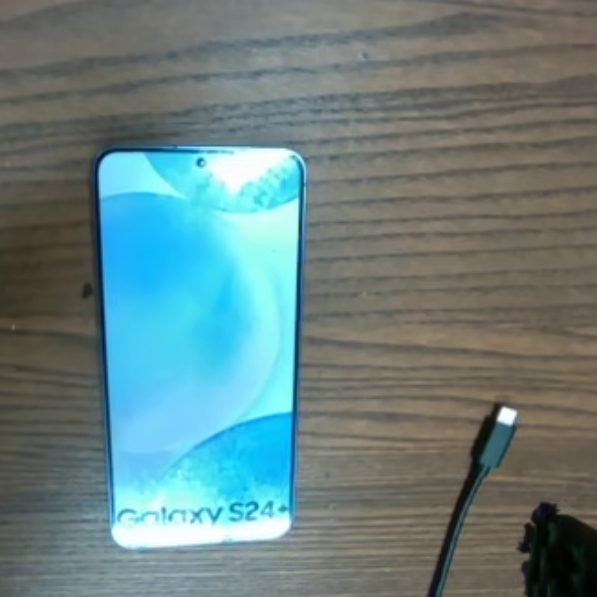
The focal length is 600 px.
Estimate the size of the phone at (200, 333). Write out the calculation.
True span ≈ 15.7 cm
Edge pixels: (200, 147), (200, 542)
Apparent span = 542 - 147 = 395 px
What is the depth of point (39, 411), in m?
0.232
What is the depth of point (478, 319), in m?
0.250
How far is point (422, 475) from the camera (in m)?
0.265
